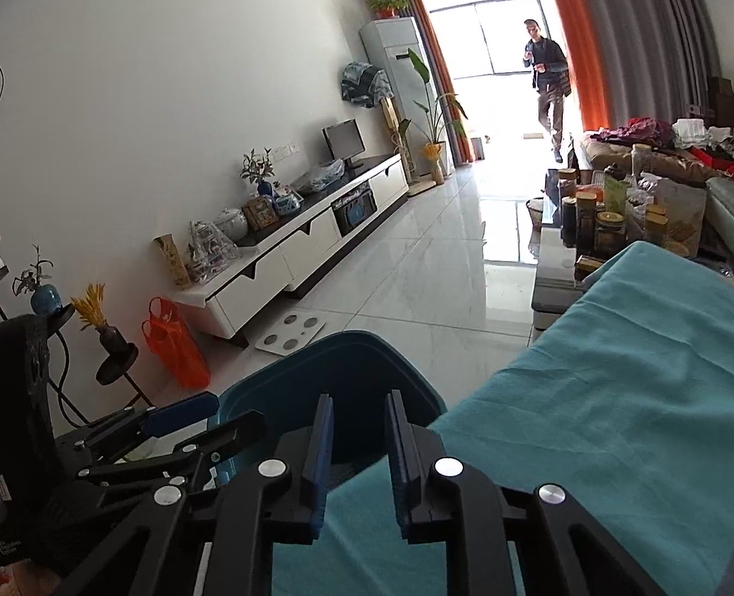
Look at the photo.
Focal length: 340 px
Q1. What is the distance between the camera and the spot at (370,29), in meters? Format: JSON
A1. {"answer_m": 2.53}

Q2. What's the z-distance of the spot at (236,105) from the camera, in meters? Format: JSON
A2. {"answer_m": 1.77}

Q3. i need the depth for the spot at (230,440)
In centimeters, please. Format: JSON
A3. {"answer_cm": 15}

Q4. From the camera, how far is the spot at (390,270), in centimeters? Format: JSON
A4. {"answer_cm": 189}

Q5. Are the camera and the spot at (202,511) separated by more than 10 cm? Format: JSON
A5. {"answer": false}

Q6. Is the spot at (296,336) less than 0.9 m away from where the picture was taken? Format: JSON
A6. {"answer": false}

